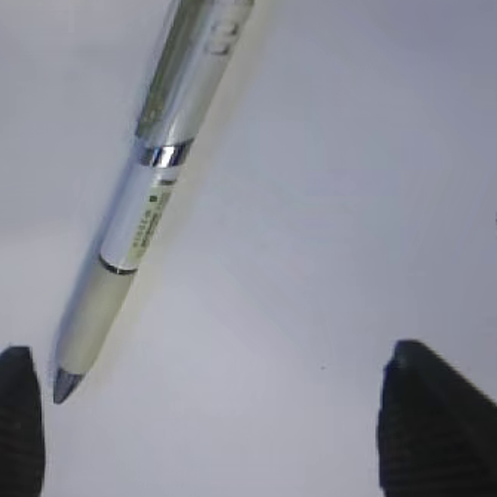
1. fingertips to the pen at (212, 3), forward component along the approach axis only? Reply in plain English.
In the pointing direction, the distance still to close between the jaws and the pen at (212, 3) is 7.1 cm.
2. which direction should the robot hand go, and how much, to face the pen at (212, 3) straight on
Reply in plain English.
For a straight-on approach to the pen at (212, 3), shift the end effector 0.3 cm to the right and 4.8 cm up.
